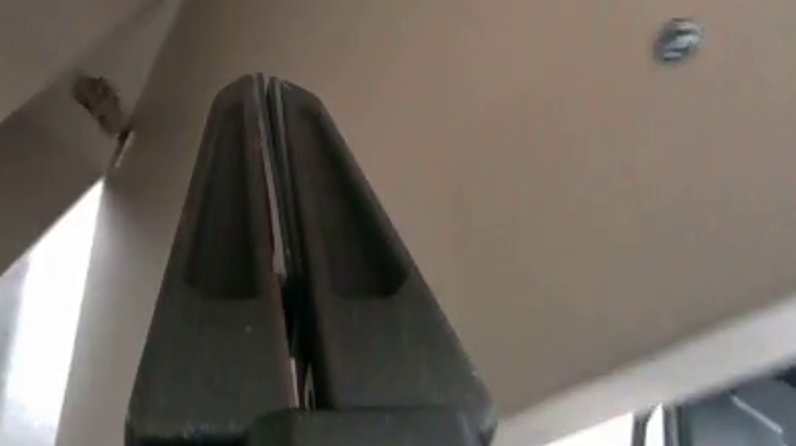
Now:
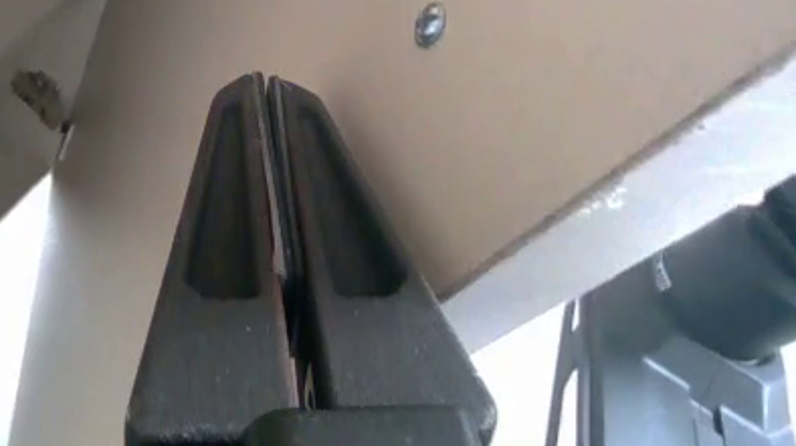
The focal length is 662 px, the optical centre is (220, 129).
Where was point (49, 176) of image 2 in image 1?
[100, 183]
